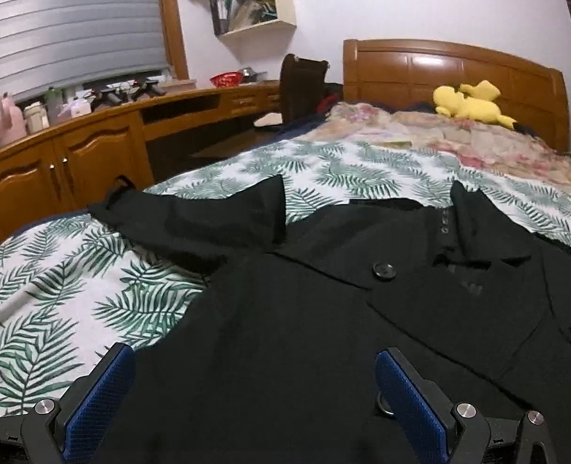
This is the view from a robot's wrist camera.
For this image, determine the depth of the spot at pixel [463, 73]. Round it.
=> I'd say 1.22 metres.
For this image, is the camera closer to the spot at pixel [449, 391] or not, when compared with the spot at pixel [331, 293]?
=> Yes
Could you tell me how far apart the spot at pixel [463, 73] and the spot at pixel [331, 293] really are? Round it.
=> Somewhere around 1.70 metres.
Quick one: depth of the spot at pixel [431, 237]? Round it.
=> It's 0.29 metres away.
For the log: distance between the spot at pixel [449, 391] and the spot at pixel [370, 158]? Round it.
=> Around 0.60 metres, point to point.
